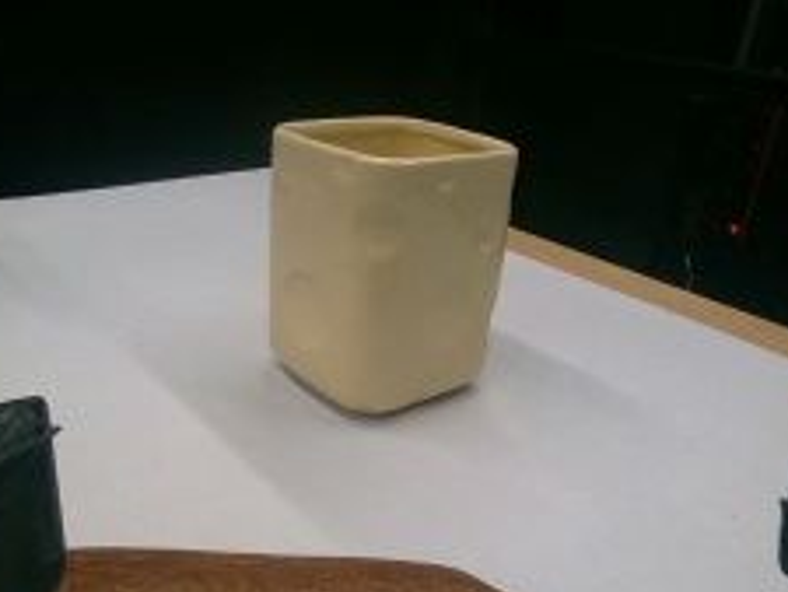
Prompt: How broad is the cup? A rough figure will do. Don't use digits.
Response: ten centimetres

